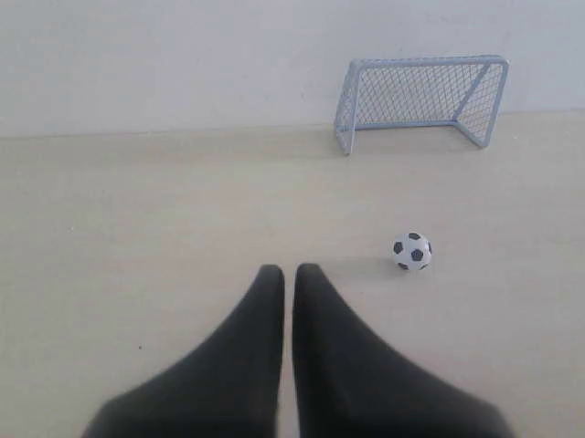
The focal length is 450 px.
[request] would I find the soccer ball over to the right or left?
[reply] right
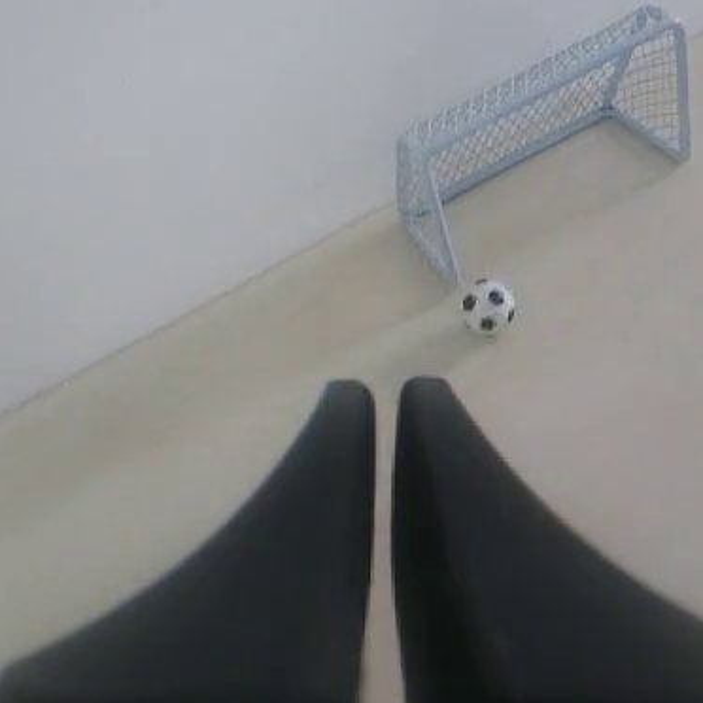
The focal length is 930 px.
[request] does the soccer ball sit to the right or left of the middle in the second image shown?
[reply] right
